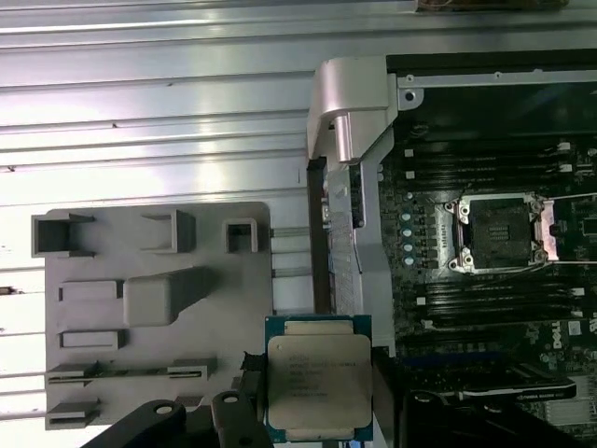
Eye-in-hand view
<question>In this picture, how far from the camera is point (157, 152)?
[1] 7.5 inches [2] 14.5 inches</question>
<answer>2</answer>
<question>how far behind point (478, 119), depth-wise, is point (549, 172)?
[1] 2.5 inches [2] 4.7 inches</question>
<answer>1</answer>
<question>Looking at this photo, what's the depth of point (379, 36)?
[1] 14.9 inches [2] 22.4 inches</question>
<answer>1</answer>
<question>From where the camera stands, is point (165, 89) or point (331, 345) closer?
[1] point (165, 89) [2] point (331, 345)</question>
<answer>2</answer>
